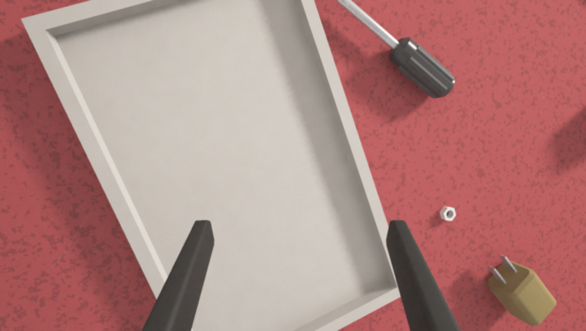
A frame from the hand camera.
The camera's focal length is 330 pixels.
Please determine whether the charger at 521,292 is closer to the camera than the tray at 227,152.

Nope

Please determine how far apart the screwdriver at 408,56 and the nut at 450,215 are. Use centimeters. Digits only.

12.4

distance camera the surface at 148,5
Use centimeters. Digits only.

18.3

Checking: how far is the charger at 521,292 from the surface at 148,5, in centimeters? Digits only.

31.5

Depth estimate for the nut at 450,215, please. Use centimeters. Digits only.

25.2

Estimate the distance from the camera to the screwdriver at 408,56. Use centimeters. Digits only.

21.4

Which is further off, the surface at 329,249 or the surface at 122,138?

surface at 329,249

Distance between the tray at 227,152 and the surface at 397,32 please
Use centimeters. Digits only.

14.6

